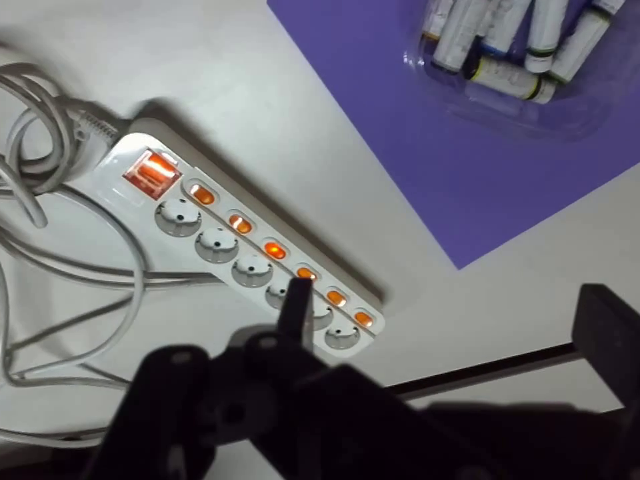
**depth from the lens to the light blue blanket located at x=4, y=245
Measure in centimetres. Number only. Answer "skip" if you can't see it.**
skip

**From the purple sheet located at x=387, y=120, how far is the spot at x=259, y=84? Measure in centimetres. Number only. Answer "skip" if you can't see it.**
11.5

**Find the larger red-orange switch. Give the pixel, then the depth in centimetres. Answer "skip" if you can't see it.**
x=153, y=174, 41.1 centimeters

